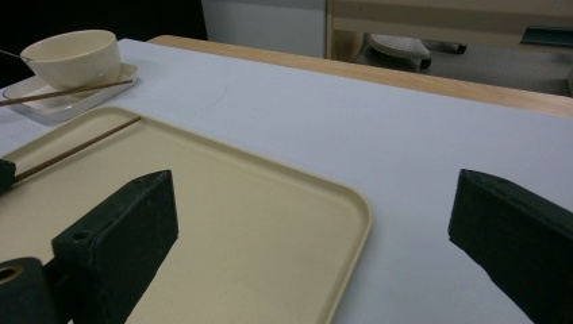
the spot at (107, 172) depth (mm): 302
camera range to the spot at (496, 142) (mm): 303
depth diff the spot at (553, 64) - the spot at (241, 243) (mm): 1436
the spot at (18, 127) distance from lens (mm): 384
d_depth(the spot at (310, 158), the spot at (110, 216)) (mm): 238
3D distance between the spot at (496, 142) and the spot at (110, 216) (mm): 353
